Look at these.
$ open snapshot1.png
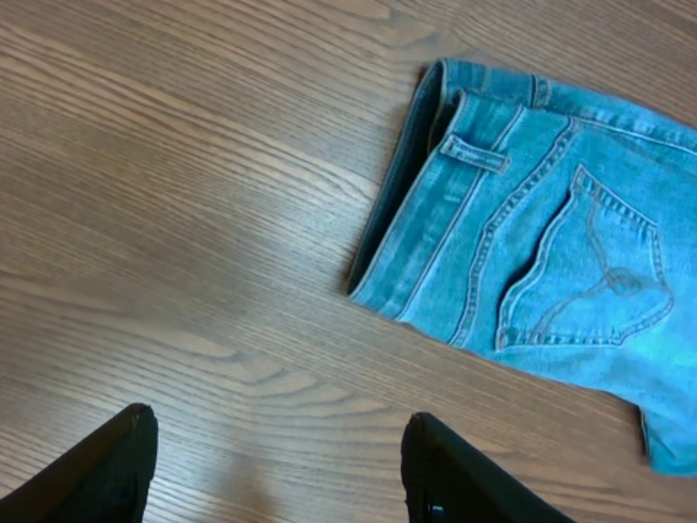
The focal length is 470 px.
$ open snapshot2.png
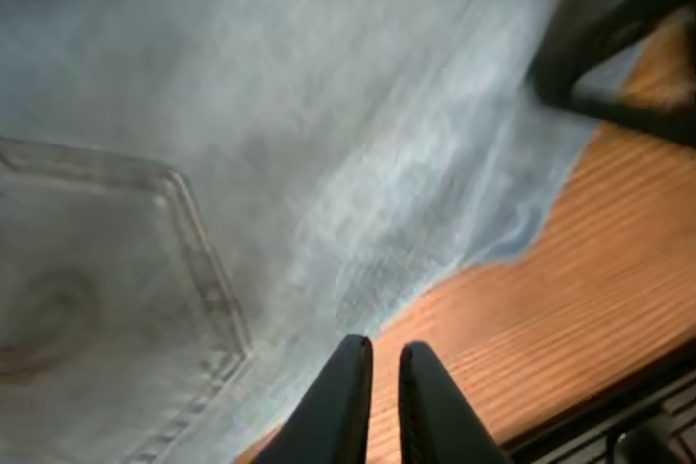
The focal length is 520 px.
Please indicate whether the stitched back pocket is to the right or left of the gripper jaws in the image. left
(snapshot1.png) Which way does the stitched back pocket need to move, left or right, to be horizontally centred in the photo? left
